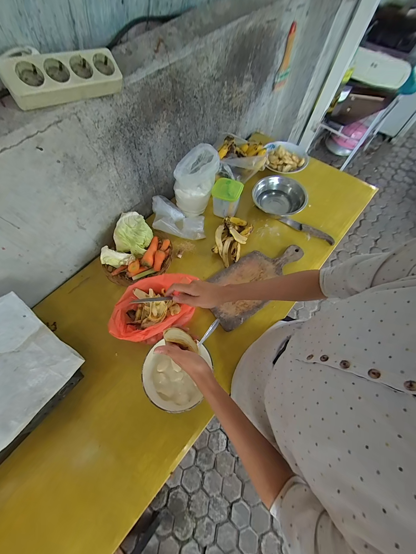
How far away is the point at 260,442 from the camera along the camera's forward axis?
0.34 m

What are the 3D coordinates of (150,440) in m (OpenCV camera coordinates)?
(-0.139, 0.396, 0.495)

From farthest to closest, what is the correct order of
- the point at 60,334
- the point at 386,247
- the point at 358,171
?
1. the point at 358,171
2. the point at 386,247
3. the point at 60,334

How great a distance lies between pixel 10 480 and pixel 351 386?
0.74m

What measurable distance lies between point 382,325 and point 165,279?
46.1 centimetres

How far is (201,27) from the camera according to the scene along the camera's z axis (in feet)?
1.74

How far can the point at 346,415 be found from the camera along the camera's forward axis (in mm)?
199

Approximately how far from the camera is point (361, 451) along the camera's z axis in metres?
0.17

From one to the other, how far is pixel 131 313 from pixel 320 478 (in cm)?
51.2

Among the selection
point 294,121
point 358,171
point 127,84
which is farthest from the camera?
point 358,171

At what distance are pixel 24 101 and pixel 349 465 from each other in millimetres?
665

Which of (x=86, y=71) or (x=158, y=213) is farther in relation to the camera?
(x=158, y=213)

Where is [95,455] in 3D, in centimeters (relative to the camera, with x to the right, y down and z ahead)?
(-26.6, 42.5, 48.6)

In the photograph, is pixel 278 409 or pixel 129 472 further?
pixel 129 472

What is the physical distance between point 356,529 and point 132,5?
2.941 feet

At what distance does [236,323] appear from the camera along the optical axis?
59.2 cm

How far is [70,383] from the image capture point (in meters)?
0.50

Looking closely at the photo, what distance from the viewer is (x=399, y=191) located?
1863 millimetres

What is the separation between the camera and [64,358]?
46.1cm

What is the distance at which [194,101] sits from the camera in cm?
63.6

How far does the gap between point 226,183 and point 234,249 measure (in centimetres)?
23.3

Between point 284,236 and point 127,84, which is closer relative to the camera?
point 127,84

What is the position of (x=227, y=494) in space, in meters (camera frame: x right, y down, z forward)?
(0.099, 1.088, 1.024)
